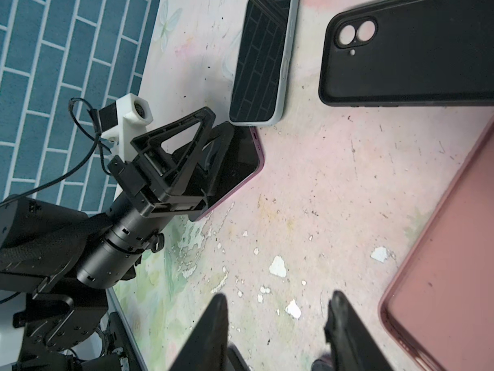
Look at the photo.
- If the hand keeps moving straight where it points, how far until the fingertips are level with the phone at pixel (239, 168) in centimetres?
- 20.6 centimeters.
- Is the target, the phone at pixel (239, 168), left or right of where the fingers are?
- Left.
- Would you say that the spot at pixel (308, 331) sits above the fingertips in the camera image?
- No.
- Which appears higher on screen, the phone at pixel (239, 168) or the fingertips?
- The phone at pixel (239, 168).
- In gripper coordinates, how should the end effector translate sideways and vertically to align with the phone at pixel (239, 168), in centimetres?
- 3.4 centimeters to the left; 7.1 centimeters down.
